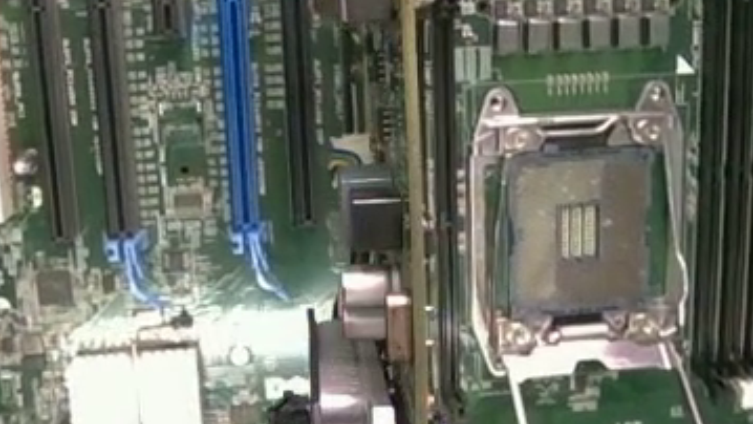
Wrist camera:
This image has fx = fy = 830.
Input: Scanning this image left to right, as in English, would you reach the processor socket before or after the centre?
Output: after
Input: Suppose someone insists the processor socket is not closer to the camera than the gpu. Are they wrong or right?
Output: right
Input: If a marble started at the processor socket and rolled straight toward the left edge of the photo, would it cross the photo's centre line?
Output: yes
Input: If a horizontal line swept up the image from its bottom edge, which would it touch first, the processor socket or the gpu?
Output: the gpu
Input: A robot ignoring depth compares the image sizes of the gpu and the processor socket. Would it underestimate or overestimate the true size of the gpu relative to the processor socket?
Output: overestimate
